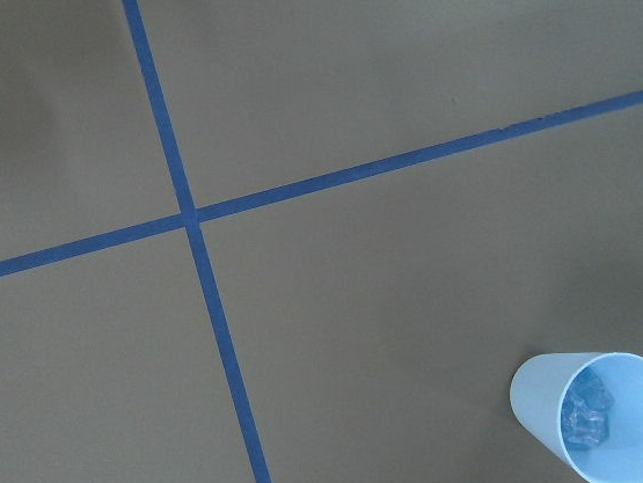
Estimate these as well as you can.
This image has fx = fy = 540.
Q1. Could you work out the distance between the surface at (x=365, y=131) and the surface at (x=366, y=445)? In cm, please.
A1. 22.0

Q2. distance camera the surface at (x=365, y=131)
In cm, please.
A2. 38.7

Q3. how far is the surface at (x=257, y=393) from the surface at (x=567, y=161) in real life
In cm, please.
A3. 27.9

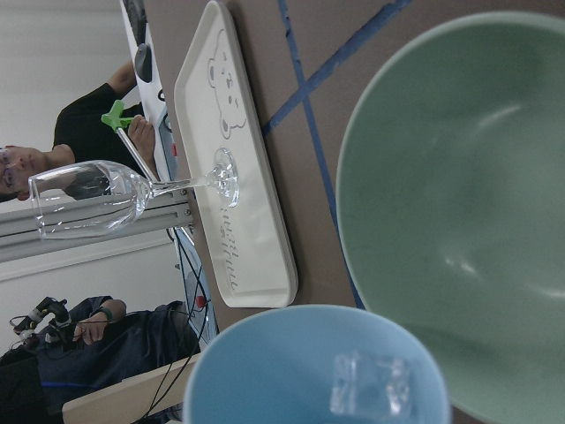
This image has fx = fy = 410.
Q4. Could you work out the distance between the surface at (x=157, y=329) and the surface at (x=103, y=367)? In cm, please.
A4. 21.9

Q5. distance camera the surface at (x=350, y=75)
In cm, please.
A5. 25.6

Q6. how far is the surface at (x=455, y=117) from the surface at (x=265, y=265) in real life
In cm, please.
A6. 28.6

